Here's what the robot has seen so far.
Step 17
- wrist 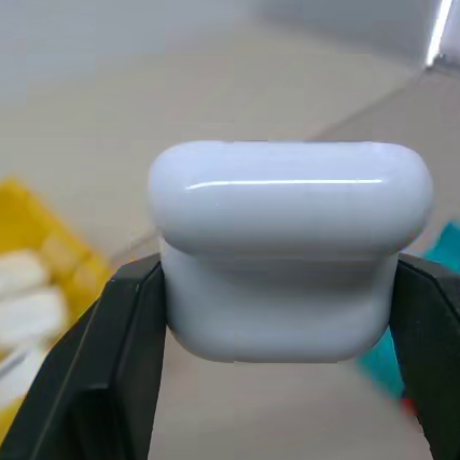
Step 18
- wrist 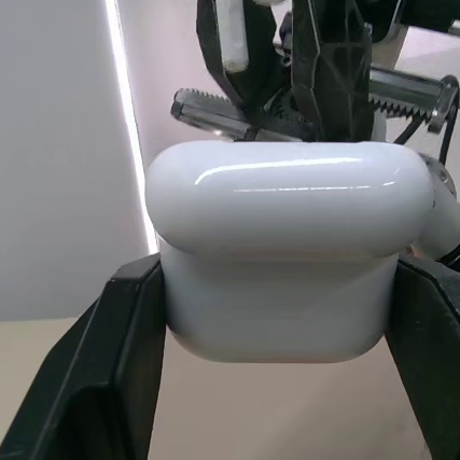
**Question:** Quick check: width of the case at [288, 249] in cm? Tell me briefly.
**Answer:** That'd be about 4.4 centimeters.

